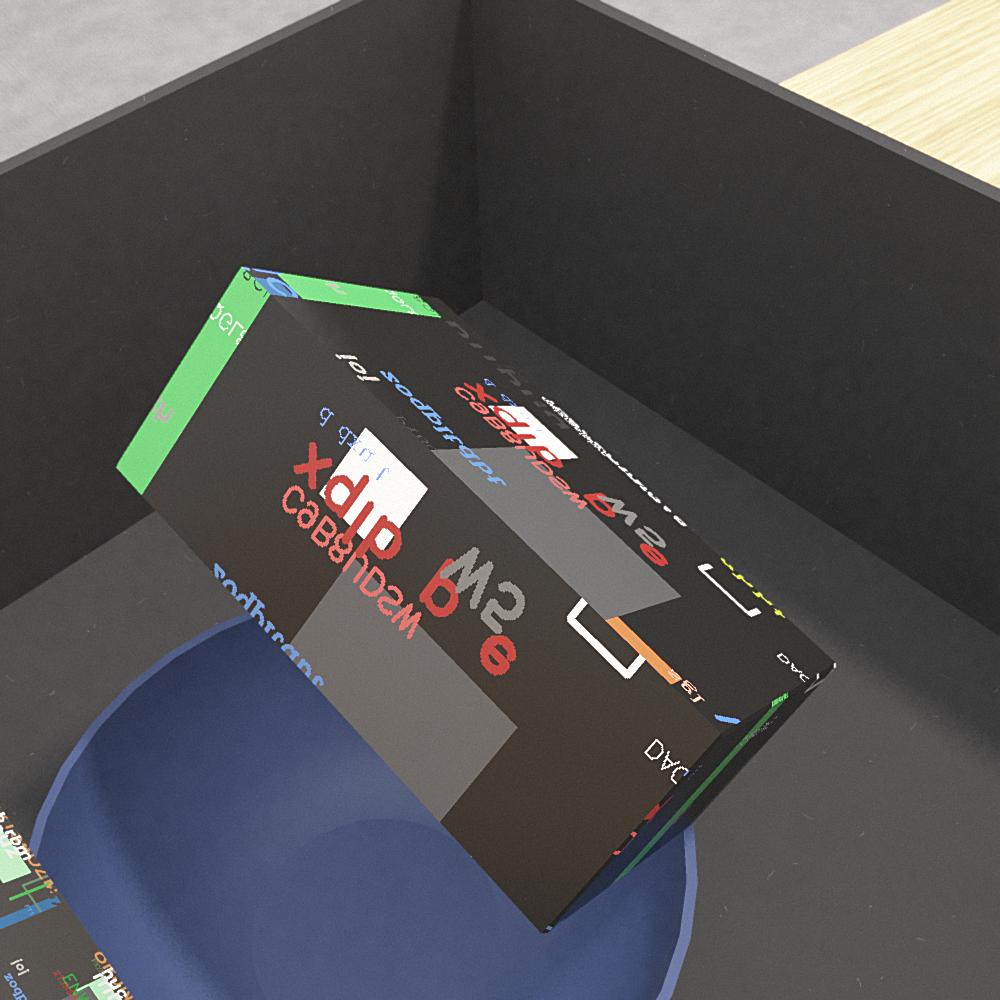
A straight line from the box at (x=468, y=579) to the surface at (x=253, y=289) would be 0.09 meters long.
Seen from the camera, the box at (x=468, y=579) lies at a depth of 0.32 meters.
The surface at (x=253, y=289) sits 0.34 meters from the camera.
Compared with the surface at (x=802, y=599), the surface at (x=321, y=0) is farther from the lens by 2.08 meters.
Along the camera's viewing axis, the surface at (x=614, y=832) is 0.30 meters out.
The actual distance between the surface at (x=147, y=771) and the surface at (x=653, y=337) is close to 0.26 meters.
